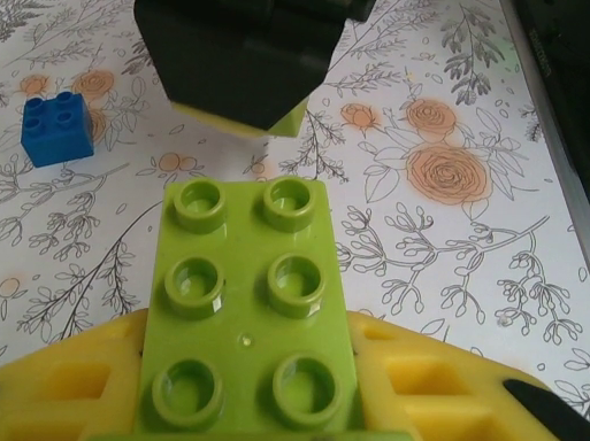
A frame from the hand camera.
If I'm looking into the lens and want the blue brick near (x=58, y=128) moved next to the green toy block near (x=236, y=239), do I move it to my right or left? left
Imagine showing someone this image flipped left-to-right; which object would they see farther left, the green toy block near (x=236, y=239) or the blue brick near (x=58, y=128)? the green toy block
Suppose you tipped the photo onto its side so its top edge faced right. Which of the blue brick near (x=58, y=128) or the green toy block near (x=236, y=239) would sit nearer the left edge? the green toy block
